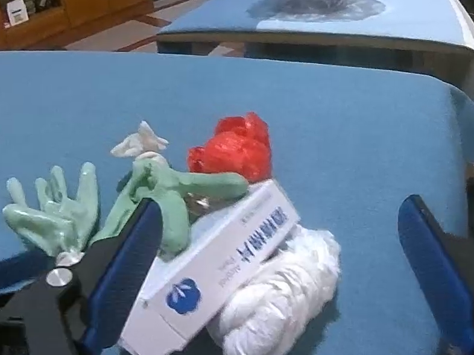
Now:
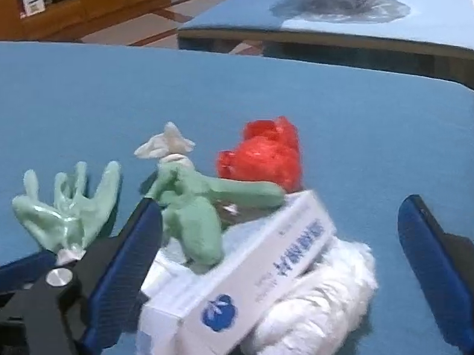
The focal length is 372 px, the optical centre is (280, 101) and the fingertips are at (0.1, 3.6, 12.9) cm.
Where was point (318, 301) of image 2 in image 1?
[279, 285]
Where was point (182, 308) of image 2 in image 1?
[148, 291]
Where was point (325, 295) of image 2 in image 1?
[286, 279]
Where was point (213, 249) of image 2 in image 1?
[179, 236]
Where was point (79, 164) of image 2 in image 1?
[54, 169]
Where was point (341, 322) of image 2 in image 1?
[302, 305]
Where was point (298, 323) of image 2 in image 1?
[260, 306]
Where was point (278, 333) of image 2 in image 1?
[242, 317]
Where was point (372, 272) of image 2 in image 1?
[336, 258]
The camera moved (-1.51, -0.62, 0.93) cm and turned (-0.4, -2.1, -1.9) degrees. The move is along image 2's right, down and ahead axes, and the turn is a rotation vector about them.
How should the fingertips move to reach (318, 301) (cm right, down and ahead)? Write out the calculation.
Same point in image 1: (279, 285)
Lens distortion: too large to triangulate
Depth by eye ≈ 15.5 cm
Right of the camera ≈ 1.8 cm
Down from the camera ≈ 9.3 cm
From the fingertips = (right, down, depth) - fingertips = (1.8, 9.3, 15.5) - (0.1, 3.6, 12.9) = (1.7, 5.7, 2.6) cm
Would the fingertips close on that exact spot? no
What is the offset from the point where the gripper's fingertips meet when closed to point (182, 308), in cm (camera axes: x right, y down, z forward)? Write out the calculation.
Same point in image 1: (148, 291)
Lens distortion: significant, but it mostly cancels in the depth
With the camera's turn undone = (148, 291) rotated by (0.4, 2.1, 1.9) degrees = (158, 281)
Disparity in y = 281 - 308 = -27 px
Pixels from centre = 281 - 101 = 180 px
Depth = (focal length · move down - pixels from centre · move ahead) / disparity = (372 · (-0.62) - 180 · 0.93) / (-27) = (-230.64 - 167.4) / (-27) = -398.04 / (-27) = 14.7 cm
Right of the camera ≈ -4.5 cm
Down from the camera ≈ 9.4 cm
From the fingertips = (right, down, depth) - fingertips = (-4.5, 9.4, 14.7) - (0.1, 3.6, 12.9) = (-4.6, 5.8, 1.8) cm
Would the fingertips close on that exact spot? no
